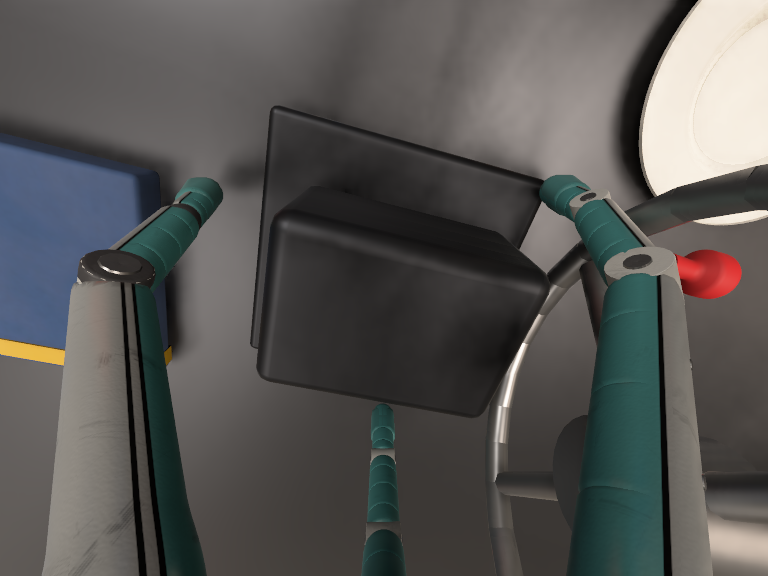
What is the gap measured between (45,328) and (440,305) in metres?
0.23

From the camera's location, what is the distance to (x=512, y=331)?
0.419 feet

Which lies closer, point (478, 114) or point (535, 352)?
point (478, 114)

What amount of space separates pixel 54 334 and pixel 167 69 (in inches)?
6.38

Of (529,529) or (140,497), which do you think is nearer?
(140,497)

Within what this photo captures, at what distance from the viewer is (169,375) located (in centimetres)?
22.6

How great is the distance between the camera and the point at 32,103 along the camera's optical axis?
0.498 feet

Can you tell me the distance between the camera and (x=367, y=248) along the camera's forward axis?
4.42 inches

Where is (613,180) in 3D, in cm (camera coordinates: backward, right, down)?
(-17.0, 12.2, -5.7)

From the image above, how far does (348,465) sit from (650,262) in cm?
26.7

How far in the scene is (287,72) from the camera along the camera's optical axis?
0.15 m

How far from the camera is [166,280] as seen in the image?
0.19 m

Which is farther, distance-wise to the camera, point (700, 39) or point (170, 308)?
point (170, 308)

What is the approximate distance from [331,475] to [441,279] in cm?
23.9

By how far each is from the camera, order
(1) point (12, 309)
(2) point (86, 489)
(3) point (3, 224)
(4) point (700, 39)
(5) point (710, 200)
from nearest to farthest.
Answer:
1. (2) point (86, 489)
2. (5) point (710, 200)
3. (4) point (700, 39)
4. (3) point (3, 224)
5. (1) point (12, 309)

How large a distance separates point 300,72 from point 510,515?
23.3 cm

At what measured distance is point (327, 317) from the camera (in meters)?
0.12

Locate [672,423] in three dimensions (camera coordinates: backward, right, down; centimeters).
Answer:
(-4.9, 4.4, 2.1)

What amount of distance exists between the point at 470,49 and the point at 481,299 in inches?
4.49

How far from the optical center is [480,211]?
0.539ft

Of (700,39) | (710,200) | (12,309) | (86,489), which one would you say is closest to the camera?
(86,489)

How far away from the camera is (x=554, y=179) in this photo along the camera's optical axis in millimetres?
147

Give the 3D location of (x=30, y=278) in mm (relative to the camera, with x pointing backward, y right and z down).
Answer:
(-170, -188, -5)
